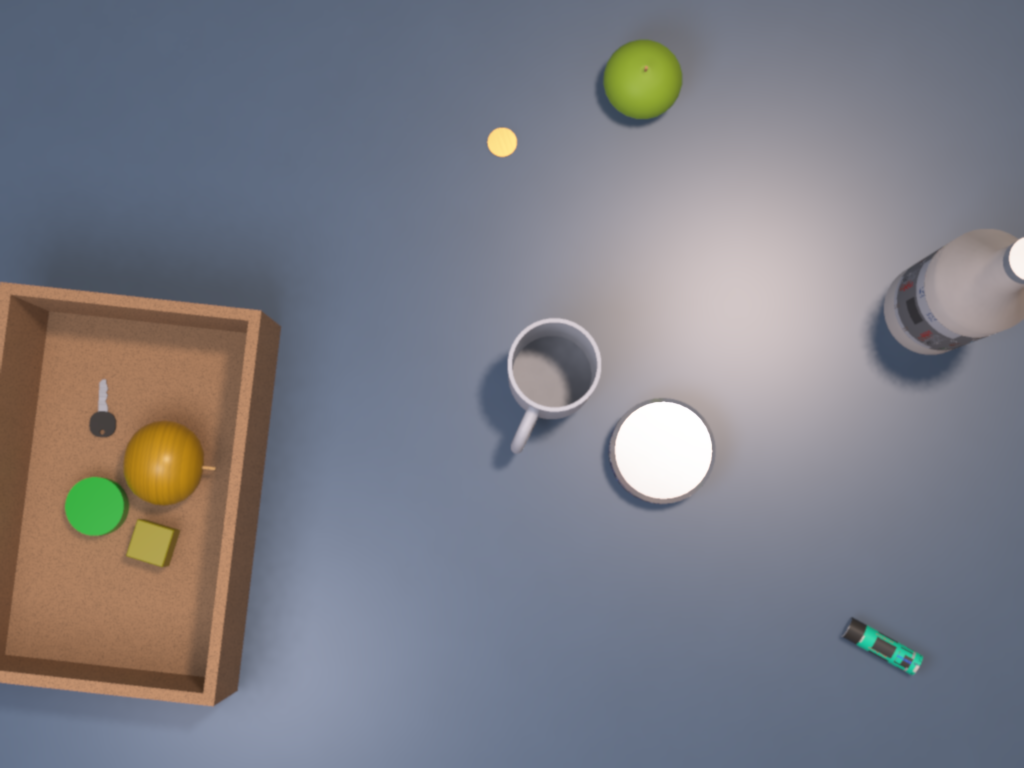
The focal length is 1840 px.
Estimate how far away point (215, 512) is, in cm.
150.4
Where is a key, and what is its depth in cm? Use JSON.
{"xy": [102, 415], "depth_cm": 150.6}
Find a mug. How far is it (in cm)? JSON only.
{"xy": [551, 372], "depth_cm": 151.1}
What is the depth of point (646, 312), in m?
1.52
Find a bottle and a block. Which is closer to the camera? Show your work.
Bottle: at (958, 293), depth ≈ 131.0 cm
Block: at (153, 543), depth ≈ 147.2 cm
Compare the depths: 131.0 < 147.2
Closer to the camera: bottle
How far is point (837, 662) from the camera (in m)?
1.50
